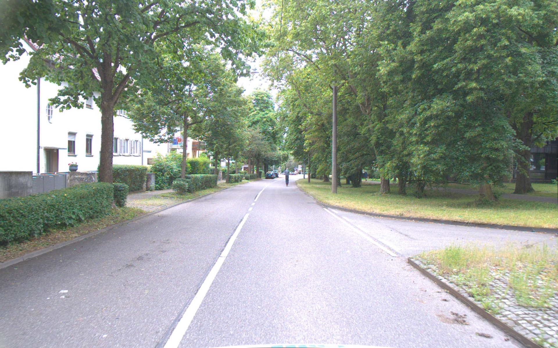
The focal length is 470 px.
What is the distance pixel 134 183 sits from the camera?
28847mm

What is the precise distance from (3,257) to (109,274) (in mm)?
2062

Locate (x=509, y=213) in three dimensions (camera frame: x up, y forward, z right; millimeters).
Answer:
(-1316, 15178, 7293)

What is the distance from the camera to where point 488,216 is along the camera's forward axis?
14.6m

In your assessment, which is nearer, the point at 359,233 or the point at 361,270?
the point at 361,270

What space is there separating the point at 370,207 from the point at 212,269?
12199mm

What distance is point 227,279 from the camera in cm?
693

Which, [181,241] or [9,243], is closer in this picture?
[9,243]

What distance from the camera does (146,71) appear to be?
635 inches

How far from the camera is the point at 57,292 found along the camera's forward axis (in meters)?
5.99

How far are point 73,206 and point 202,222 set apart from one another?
14.0 feet

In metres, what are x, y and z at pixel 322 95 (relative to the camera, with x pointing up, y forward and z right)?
(6.99, 45.24, 3.71)

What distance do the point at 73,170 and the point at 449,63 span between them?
18.1 meters

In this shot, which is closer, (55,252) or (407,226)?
(55,252)

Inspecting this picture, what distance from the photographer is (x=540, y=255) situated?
754cm

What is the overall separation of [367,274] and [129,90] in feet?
45.9

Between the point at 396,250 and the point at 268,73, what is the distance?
3682cm

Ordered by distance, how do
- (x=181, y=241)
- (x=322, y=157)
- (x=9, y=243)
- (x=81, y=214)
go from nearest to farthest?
(x=9, y=243), (x=181, y=241), (x=81, y=214), (x=322, y=157)

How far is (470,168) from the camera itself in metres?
18.1

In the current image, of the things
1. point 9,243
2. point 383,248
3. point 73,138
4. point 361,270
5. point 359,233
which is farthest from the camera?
point 73,138

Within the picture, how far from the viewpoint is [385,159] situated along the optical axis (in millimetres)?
27840

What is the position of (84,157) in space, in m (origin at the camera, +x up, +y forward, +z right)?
(0.77, 28.55, -12.11)

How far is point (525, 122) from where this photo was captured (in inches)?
1168
